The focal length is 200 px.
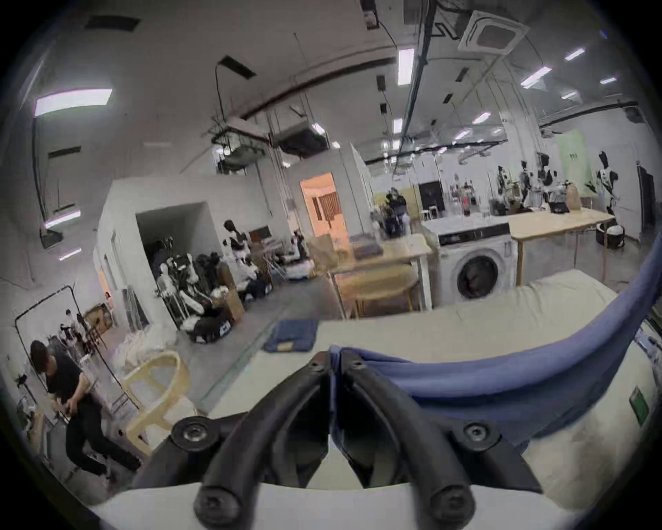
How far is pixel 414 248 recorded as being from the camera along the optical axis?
141.3cm

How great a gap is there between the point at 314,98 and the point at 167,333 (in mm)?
7420

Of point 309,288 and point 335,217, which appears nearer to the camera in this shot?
point 309,288

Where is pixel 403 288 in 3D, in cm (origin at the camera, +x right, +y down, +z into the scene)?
(58.0, 18.1, 150.2)

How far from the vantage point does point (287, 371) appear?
0.737 m

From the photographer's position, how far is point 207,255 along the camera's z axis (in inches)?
159.35

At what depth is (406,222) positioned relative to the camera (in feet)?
8.085

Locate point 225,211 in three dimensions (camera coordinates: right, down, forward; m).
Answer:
(-2.732, -1.404, 4.487)

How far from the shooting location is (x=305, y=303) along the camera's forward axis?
2807 millimetres

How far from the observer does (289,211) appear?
234.13 inches

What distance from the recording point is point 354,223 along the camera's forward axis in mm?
6114

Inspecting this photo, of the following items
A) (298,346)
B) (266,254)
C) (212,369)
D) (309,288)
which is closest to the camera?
(298,346)

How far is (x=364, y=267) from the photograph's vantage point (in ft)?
4.633

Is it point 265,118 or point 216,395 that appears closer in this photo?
point 216,395

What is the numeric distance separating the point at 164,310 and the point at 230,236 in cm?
188.5

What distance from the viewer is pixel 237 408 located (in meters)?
0.561

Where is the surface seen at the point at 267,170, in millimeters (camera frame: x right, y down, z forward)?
(-1980, -2942, 5454)

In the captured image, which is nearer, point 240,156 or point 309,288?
point 309,288

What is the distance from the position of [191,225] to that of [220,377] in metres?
4.244

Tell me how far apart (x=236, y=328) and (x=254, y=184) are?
4.796 metres

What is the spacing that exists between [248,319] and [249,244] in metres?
2.784

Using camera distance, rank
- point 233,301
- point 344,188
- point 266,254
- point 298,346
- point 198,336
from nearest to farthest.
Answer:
point 298,346 < point 198,336 < point 233,301 < point 266,254 < point 344,188

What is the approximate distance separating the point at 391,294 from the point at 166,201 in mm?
4361
